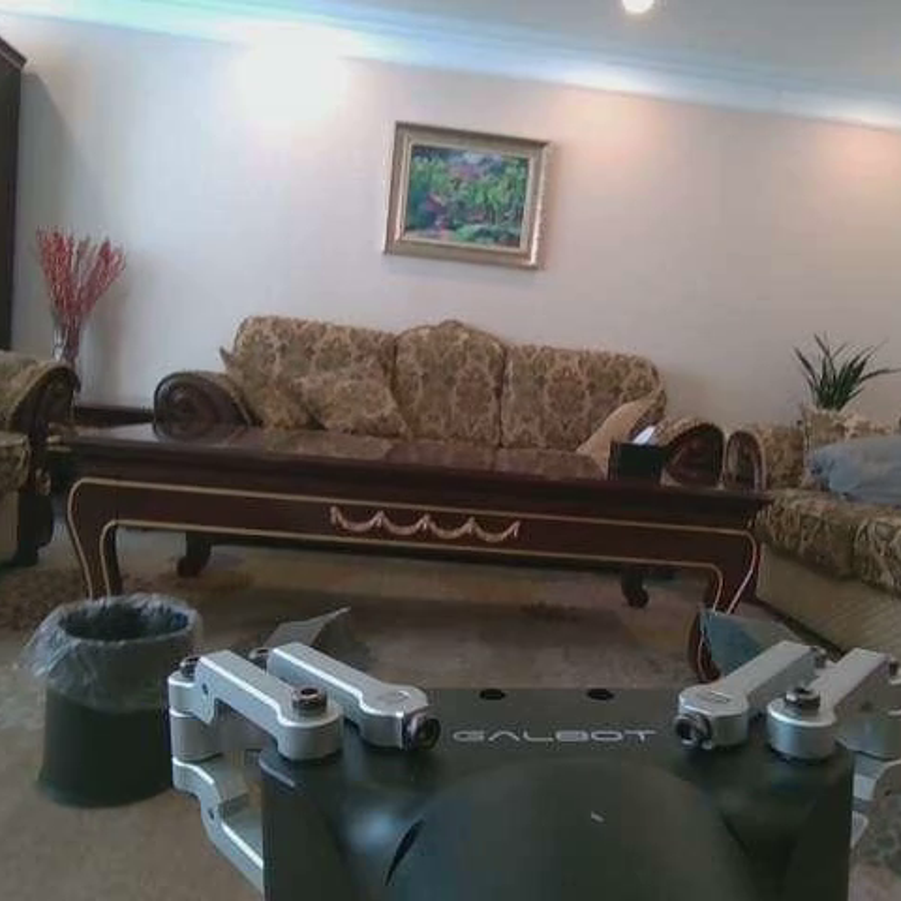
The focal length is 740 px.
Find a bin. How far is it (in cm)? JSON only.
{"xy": [113, 684], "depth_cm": 108.1}
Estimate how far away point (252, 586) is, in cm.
236.7
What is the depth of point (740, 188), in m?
3.839
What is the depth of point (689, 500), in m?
1.803
